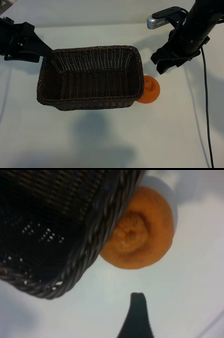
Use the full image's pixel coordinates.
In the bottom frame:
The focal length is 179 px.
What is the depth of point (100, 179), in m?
0.222
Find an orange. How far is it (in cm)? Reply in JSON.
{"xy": [140, 229], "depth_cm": 18.5}
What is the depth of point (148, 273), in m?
0.246
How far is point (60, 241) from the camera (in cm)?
23.9
